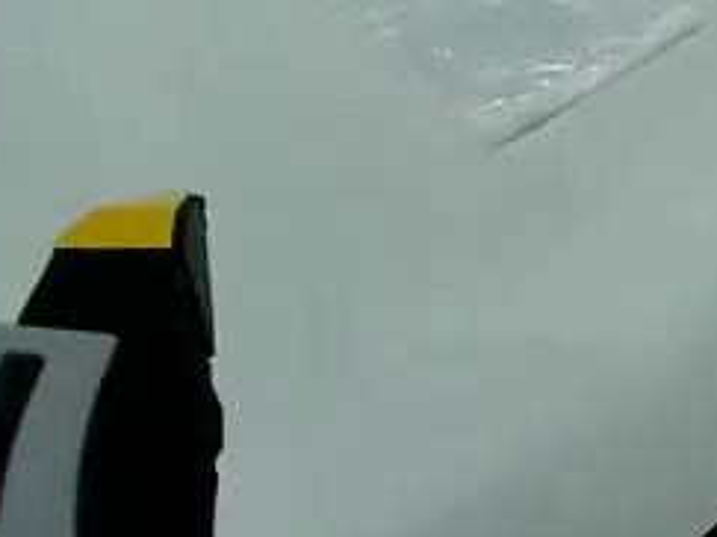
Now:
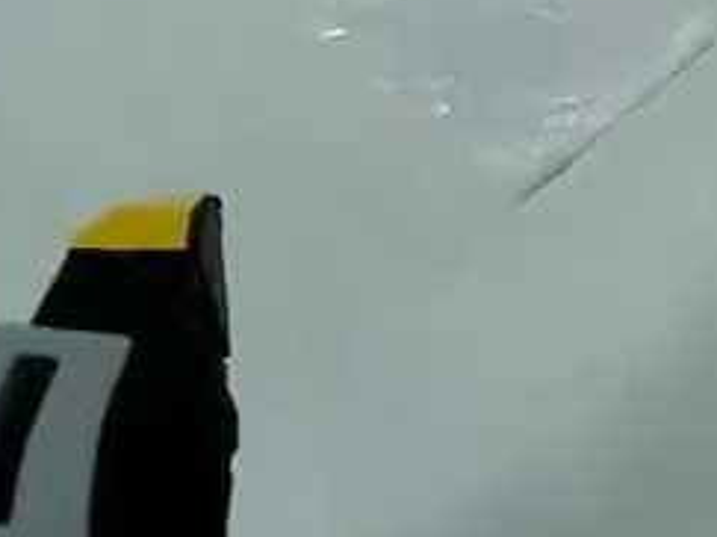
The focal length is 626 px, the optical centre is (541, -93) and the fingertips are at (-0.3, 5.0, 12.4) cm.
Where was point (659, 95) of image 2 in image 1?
[643, 68]
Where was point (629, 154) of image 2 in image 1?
[612, 119]
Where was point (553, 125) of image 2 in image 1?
[532, 88]
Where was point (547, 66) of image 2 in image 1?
[541, 39]
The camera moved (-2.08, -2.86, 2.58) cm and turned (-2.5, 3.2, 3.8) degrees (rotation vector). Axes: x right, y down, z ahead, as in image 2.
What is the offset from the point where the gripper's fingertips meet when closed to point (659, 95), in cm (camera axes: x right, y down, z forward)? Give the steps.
Match in image 1: (643, 68)
Lens distortion: small
Corrected for the turn = (643, 68) rotated by (2.5, -3.2, -3.8) degrees = (616, 32)
Shift in y = 32 - 95 = -63 px
Pixels from centre = 32 - (-93) = 125 px
Depth = (focal length * move down - pixels from centre * move ahead) / shift = (626 * (-2.86) - 125 * 2.58) / (-63) = (-1790.36 - 322.5) / (-63) = -2112.86 / (-63) = 33.5 cm
Right of the camera: about 6.6 cm
Down from the camera: about 10.6 cm
Offset = (right, down, depth) - fingertips = (6.6, 10.6, 33.5) - (-0.3, 5.0, 12.4) = (6.9, 5.6, 21.1) cm
Is that point where the fingertips would close? no
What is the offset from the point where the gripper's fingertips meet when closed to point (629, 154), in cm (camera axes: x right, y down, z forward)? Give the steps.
Match in image 1: (612, 119)
Lens distortion: too large to triangulate
Estimated depth: about 29.4 cm
Right of the camera: about 4.4 cm
Down from the camera: about 12.4 cm
Offset = (right, down, depth) - fingertips = (4.4, 12.4, 29.4) - (-0.3, 5.0, 12.4) = (4.7, 7.4, 17.0) cm
Is that point where the fingertips would close? no
